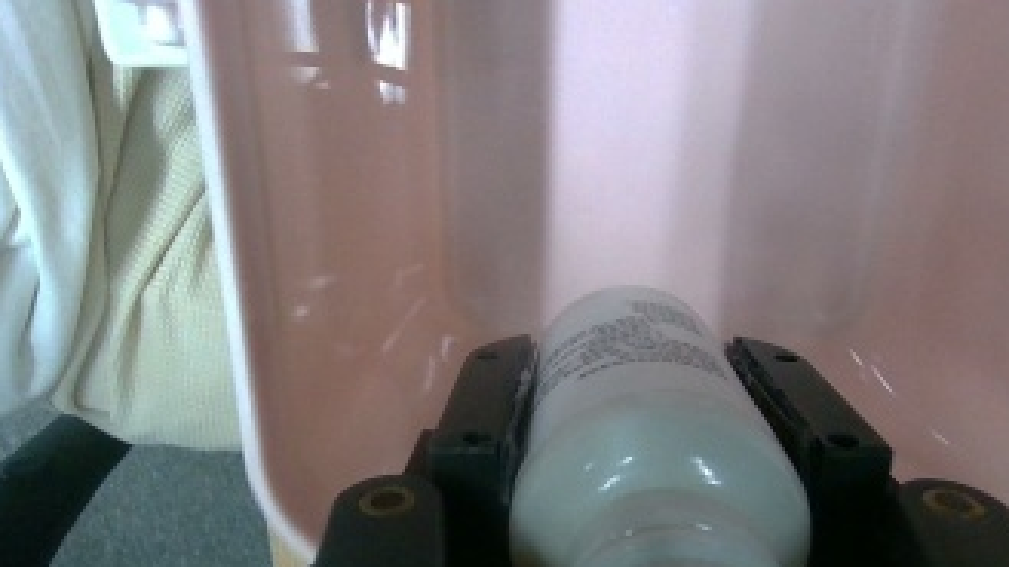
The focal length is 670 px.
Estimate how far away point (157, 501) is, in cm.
100.2
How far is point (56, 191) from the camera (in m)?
0.228
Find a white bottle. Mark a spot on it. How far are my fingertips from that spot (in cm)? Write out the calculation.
Where the fingertips would meet: at (616, 403), depth ≈ 11.2 cm
White bottle: at (660, 510), depth ≈ 6.4 cm
Forward = object depth - fingertip depth = 6.4 - 11.2 = -4.8 cm
Right of the fingertips ≈ 0.1 cm
Down from the fingertips ≈ 0.7 cm
Total distance = √(forward² + right² + down²) = √((-4.8)² + 0.1² + 0.7²) = 4.9 cm
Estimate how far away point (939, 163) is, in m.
0.201
